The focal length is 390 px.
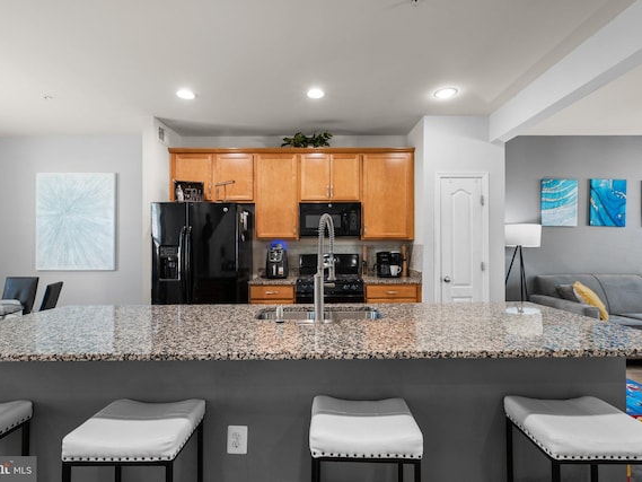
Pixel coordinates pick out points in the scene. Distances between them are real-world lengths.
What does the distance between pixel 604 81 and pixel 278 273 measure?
308 centimetres

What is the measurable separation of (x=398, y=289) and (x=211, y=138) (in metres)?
2.73

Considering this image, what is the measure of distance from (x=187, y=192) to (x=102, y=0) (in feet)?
7.18

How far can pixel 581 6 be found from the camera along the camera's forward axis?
2.05 m

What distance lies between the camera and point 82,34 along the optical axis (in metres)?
2.31

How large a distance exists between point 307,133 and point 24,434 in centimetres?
358

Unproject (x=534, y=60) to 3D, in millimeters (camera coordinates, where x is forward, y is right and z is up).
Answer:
(2667, 1463, 1239)

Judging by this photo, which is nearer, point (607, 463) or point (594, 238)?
point (607, 463)

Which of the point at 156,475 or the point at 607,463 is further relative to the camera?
the point at 156,475

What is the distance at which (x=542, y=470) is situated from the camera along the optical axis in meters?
1.66

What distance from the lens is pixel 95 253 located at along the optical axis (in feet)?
14.5

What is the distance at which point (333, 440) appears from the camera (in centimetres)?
125

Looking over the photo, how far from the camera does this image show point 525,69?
2.80 meters

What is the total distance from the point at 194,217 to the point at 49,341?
2.26m

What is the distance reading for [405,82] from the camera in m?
3.04

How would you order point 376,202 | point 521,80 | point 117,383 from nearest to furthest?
point 117,383 < point 521,80 < point 376,202

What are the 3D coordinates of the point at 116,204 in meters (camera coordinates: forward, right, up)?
(4.44, -2.35, 0.41)

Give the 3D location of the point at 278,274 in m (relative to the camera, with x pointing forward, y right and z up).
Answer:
(4.10, -0.45, -0.36)

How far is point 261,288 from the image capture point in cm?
388

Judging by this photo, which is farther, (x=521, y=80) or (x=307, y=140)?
(x=307, y=140)

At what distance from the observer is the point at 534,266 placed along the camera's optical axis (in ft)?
15.6

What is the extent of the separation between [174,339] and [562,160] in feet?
16.6

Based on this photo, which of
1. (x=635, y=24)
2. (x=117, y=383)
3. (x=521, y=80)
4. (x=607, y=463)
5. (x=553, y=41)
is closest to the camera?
(x=607, y=463)
